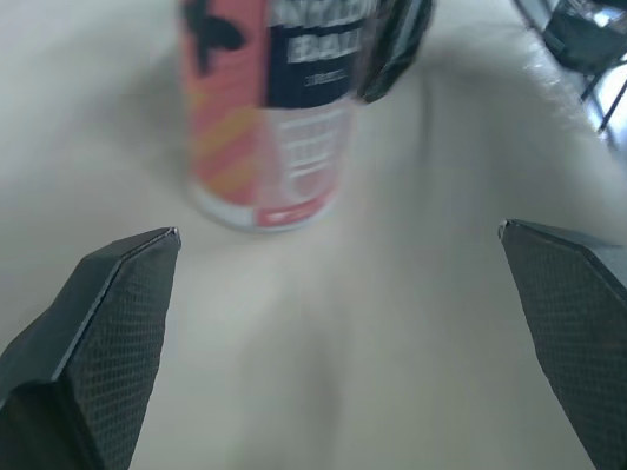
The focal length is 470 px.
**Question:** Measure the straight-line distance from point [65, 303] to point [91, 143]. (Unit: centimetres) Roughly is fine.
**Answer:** ~15 cm

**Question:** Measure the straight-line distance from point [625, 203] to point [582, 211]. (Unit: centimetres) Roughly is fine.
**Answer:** ~3 cm

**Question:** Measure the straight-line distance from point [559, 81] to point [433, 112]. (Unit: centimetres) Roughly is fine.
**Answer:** ~13 cm

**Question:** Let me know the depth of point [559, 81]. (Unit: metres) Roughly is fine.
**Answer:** ~0.32 m

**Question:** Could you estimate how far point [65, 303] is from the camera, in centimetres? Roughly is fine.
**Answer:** ~7 cm

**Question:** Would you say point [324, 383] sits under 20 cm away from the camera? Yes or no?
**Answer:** yes

